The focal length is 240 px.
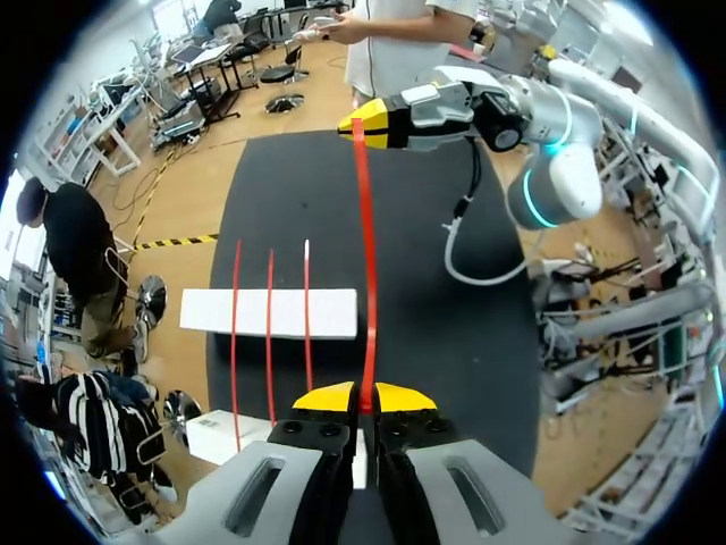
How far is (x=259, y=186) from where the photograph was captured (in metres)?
0.485

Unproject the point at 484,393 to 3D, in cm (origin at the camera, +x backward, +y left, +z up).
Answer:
(-38.8, -22.5, -21.7)

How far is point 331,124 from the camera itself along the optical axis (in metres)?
1.617

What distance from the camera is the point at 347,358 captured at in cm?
39.7

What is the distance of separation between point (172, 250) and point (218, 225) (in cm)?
40.3

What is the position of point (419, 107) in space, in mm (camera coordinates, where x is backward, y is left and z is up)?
(-169, -45, 153)

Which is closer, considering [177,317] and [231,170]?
[177,317]

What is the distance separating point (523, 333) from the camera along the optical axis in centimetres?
42.5

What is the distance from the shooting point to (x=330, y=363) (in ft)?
1.287

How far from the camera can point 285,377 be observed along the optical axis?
37.9 centimetres

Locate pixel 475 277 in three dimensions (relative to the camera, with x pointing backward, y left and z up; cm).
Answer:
(-45.3, -21.7, 0.6)

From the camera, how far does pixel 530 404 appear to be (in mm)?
381

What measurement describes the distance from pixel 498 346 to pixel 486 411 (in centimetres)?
13.2

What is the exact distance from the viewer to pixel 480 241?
1.566ft

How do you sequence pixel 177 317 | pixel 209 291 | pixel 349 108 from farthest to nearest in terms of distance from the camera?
pixel 349 108, pixel 177 317, pixel 209 291

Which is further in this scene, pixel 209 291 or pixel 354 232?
pixel 354 232

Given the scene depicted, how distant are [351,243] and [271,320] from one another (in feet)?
0.730

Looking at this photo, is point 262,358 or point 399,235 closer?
point 262,358

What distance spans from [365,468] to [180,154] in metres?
2.560

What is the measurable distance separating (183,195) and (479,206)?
6.373 feet

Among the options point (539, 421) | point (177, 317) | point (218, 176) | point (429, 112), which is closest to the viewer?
point (429, 112)

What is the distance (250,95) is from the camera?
175.3 cm

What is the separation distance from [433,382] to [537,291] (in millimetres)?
984
